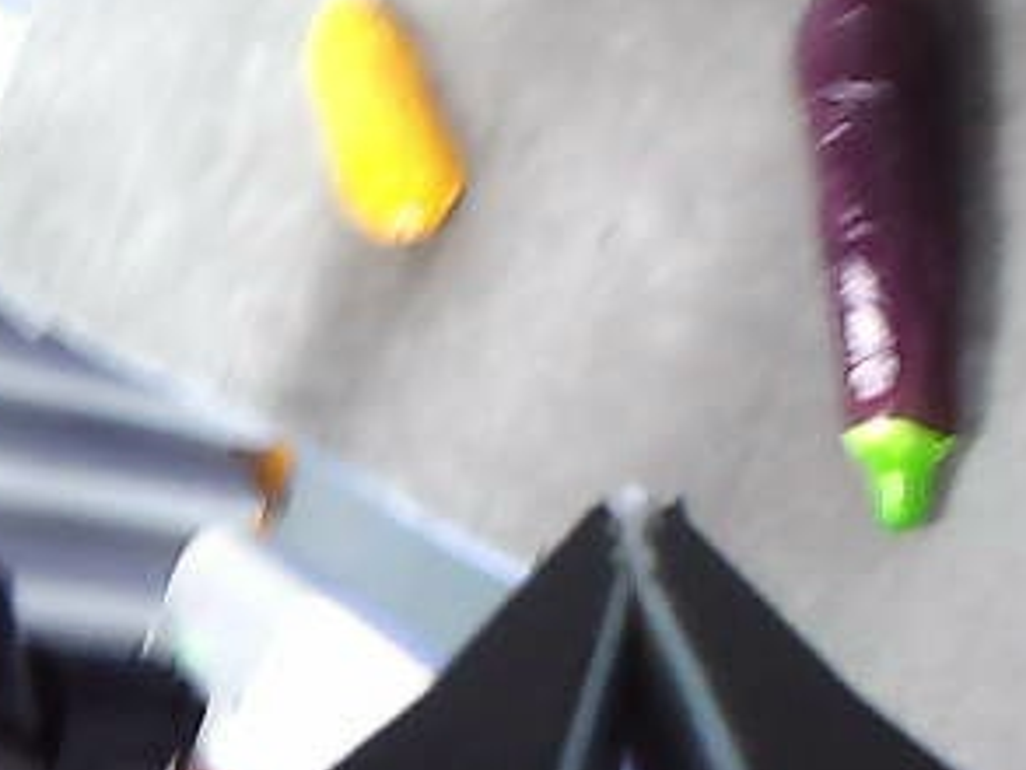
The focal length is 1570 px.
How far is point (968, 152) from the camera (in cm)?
47.2
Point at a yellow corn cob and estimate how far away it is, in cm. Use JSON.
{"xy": [390, 148], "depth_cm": 60.7}
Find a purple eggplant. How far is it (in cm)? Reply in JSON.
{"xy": [873, 82], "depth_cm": 46.0}
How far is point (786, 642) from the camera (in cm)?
10.4
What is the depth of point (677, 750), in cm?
10.3
